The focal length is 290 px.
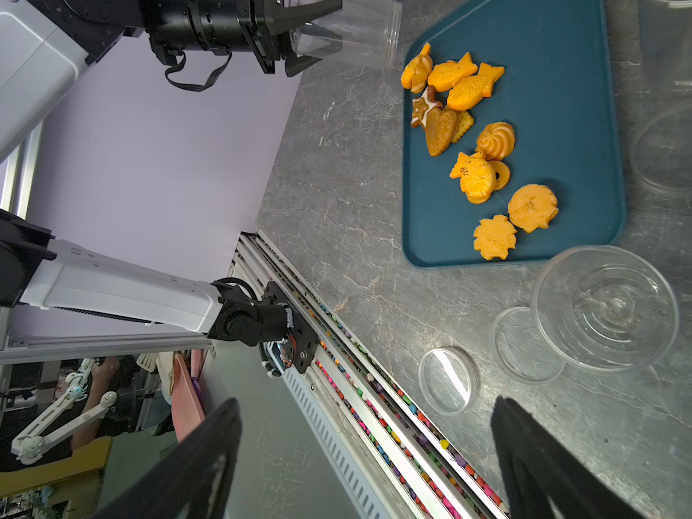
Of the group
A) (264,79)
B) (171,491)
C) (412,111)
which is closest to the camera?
(171,491)

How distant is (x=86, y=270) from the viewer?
0.33 metres

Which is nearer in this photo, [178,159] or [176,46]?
[176,46]

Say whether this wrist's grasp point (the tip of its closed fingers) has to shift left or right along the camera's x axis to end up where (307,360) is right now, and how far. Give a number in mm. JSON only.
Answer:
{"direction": "left", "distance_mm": 71}

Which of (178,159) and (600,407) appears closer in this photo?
(600,407)

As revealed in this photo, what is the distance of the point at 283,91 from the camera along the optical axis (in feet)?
2.17

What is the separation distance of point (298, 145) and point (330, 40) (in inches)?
13.34

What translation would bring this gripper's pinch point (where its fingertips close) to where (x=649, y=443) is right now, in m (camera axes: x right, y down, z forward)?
(0.217, 0.079, 0.106)

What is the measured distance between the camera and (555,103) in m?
0.27

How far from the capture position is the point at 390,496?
361 mm

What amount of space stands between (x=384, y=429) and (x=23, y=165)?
2.193ft

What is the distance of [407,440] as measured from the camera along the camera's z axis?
0.36 meters

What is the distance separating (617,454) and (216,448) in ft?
0.96

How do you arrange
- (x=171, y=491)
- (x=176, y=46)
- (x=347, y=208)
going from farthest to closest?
(x=347, y=208), (x=176, y=46), (x=171, y=491)

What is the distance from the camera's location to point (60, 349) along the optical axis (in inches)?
25.51

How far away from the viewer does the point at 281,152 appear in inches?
26.72

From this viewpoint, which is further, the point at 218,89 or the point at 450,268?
the point at 218,89

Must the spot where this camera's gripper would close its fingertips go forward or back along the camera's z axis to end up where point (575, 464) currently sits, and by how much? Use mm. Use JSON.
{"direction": "back", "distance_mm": 34}

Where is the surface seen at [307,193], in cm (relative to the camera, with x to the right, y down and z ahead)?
(-7.2, -12.1, 57.6)

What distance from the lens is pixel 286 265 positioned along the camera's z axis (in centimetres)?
64.1

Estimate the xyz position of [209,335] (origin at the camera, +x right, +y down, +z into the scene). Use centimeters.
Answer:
(-20.6, 10.8, 46.2)

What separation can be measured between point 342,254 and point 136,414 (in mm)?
1238

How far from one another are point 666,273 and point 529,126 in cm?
16.9

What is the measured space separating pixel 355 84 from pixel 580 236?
42.2 centimetres

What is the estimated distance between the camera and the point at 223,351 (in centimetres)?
77.9

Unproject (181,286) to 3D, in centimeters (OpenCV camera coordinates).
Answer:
(-22.1, 3.4, 41.3)

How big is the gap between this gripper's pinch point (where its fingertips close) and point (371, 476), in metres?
0.36
